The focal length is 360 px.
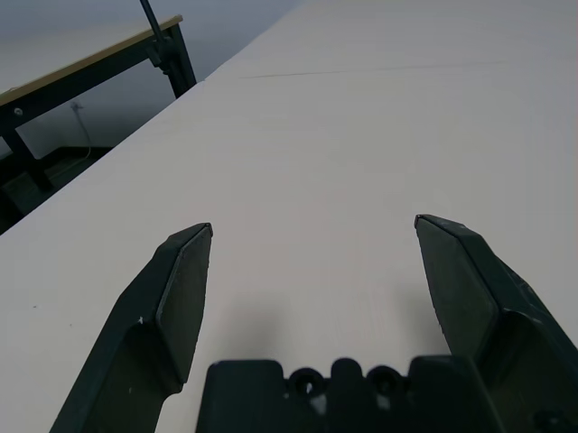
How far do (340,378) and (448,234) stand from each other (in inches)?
2.31

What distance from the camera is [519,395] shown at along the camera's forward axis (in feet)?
0.247

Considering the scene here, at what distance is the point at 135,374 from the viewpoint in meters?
0.077

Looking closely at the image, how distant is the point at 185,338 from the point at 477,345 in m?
0.072

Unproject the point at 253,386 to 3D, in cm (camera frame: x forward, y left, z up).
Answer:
(5.9, 0.7, -2.8)

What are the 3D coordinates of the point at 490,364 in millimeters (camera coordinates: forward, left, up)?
(82, -46, -34)

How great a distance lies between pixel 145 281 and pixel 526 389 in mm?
89

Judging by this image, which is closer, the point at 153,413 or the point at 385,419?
the point at 385,419

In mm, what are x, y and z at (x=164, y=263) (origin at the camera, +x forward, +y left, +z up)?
(94, 34, -12)

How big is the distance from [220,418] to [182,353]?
3.8 cm

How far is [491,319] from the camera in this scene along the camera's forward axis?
0.078 metres

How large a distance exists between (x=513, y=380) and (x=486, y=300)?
0.018m

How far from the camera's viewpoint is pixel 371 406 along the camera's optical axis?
0.192 ft

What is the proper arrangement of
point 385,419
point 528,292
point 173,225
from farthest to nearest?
point 173,225, point 528,292, point 385,419

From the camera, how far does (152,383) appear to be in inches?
3.27

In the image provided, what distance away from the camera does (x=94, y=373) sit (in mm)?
67

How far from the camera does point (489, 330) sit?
7.9cm

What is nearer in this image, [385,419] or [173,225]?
[385,419]

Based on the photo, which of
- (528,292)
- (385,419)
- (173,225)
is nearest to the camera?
(385,419)

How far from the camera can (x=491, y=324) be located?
7.8 centimetres

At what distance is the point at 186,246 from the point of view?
0.101 m

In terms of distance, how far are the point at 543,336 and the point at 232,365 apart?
6.0 cm

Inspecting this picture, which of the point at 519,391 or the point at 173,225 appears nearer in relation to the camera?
the point at 519,391
